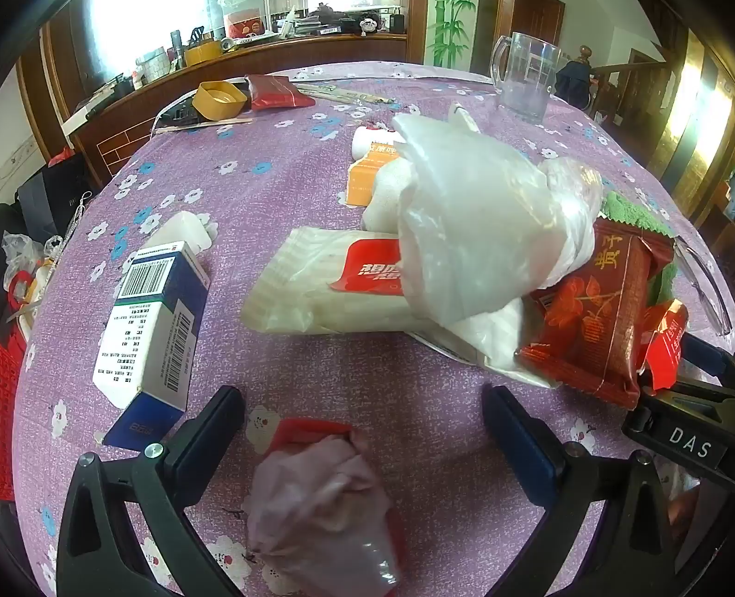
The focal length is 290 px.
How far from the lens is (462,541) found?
0.251 feet

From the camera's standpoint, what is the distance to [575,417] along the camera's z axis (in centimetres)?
10.2

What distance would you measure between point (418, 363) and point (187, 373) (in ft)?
0.354

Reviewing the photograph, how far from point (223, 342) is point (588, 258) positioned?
0.513ft

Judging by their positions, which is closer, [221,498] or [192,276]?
[221,498]

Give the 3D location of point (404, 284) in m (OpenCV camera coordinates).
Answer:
(0.010, -0.004, 0.076)

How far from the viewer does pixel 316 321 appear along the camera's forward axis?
96mm

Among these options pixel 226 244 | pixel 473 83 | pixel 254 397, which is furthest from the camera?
pixel 473 83

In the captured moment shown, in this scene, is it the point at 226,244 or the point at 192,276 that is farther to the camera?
the point at 226,244

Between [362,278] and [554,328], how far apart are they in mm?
71

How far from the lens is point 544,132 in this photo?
1.033 feet

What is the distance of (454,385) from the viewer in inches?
4.50

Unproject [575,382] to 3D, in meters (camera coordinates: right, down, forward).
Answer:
(0.068, 0.027, 0.071)

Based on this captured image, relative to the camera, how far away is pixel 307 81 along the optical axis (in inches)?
15.80

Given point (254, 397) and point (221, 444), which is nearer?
point (221, 444)

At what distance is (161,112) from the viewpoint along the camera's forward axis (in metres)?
0.311

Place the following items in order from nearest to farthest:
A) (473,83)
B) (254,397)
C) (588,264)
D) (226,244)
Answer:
(588,264)
(254,397)
(226,244)
(473,83)

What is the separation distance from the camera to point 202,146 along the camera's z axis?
254 millimetres

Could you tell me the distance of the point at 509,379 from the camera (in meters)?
0.115

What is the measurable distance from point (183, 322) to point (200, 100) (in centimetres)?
33.7

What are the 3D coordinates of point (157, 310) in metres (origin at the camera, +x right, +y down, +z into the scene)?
(-0.087, 0.004, 0.094)

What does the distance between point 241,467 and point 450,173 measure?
123 millimetres

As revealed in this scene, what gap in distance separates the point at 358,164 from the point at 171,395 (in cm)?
17.0
